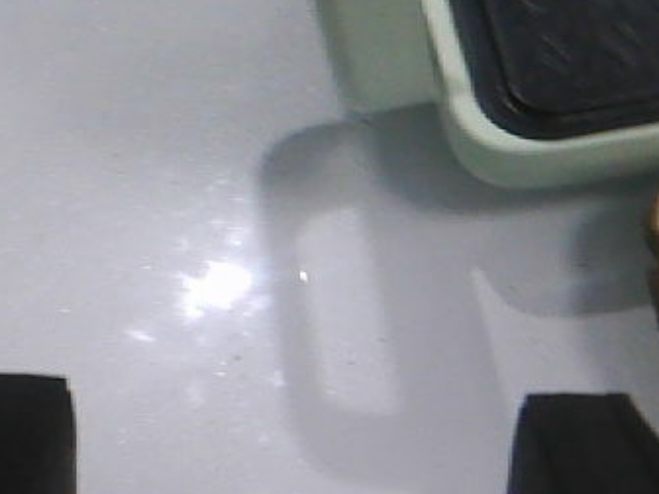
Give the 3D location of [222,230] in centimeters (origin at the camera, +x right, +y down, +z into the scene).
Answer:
(-4.5, -0.7, 40.2)

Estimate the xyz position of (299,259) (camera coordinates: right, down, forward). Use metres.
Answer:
(-0.012, 0.005, 0.393)

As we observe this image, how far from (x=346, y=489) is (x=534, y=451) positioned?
0.247m

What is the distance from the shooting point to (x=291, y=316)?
37.9 cm

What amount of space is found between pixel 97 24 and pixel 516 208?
0.225 metres

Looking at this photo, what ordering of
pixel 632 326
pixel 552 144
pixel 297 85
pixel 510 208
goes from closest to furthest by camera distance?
pixel 552 144
pixel 632 326
pixel 510 208
pixel 297 85

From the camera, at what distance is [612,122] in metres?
0.346

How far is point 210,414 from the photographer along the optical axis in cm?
35.9

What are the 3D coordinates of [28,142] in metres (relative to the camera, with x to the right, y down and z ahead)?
(-0.137, -0.048, 0.434)

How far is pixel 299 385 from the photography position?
14.31 inches

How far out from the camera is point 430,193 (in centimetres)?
40.5

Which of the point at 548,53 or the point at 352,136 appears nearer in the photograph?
the point at 548,53

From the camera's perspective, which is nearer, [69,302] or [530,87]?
[530,87]

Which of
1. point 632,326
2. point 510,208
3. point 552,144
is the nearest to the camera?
point 552,144

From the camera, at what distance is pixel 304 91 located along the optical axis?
439 mm

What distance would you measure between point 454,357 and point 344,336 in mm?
43

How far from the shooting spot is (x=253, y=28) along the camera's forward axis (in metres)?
0.462

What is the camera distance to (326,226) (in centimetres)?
40.0

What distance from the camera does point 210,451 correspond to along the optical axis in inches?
13.85

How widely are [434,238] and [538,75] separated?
7.7 centimetres

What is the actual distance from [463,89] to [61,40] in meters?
0.215

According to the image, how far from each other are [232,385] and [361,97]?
0.423 ft

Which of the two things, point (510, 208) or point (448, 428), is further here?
point (510, 208)
